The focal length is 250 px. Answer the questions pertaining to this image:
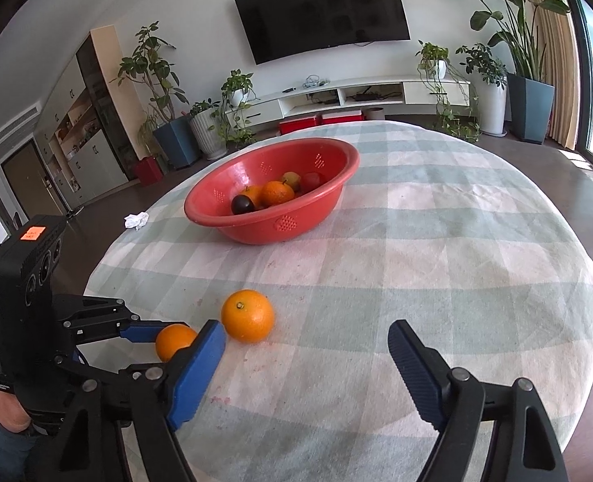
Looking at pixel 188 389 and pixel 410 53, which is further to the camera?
pixel 410 53

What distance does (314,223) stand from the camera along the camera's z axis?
0.791 feet

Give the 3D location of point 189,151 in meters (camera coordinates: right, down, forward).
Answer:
(-1.120, -0.942, 2.353)

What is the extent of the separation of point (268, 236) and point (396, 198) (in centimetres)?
14.7

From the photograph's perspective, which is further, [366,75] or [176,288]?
[366,75]

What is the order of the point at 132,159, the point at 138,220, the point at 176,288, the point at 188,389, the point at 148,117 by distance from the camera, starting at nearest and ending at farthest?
the point at 188,389
the point at 176,288
the point at 138,220
the point at 148,117
the point at 132,159

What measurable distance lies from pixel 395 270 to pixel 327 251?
0.215 ft

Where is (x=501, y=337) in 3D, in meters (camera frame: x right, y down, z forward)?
(0.136, 0.062, 0.116)

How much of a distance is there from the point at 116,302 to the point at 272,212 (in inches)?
6.33

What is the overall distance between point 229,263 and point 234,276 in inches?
0.84

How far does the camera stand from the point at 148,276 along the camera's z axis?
27.4 cm

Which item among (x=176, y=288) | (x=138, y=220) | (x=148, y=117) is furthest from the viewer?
(x=148, y=117)

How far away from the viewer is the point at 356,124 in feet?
1.682

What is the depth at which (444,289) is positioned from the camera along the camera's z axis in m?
0.161

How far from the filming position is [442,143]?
35.6 cm

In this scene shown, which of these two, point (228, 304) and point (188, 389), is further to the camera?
point (228, 304)

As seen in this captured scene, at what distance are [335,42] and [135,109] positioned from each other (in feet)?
7.852

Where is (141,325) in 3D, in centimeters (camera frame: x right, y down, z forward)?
(-12.4, 6.5, 16.5)

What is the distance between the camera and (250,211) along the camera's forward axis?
0.882 ft

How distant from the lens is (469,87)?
1271mm

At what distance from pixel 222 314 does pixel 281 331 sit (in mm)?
45

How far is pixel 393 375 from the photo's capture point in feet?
0.419

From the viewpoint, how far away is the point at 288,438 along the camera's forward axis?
112 mm
